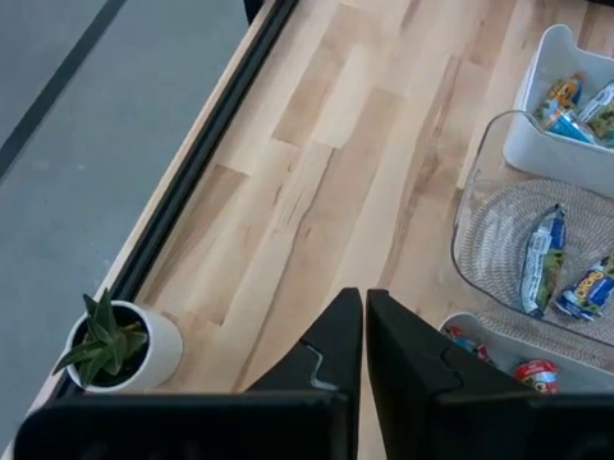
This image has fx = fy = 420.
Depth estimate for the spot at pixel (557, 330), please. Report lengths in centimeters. 38.4 cm.
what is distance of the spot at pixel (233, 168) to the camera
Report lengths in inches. 18.9 in.
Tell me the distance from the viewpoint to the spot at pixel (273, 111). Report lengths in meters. 0.501 m.
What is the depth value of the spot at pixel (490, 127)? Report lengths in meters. 0.474 m.
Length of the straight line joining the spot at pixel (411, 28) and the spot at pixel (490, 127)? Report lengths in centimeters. 17.1 cm.
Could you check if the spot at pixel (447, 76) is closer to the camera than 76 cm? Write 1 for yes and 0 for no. 1
